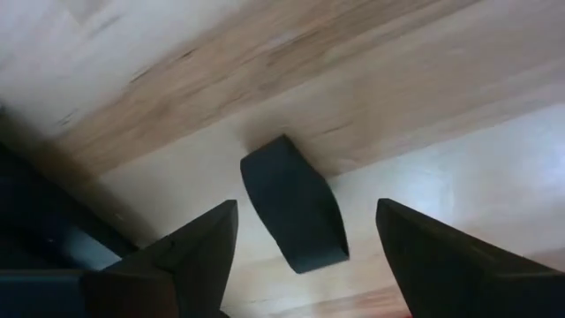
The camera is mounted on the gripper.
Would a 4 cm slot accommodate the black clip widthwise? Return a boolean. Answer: True
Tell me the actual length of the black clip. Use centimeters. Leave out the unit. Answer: 4.8
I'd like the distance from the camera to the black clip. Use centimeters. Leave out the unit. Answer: 9.6
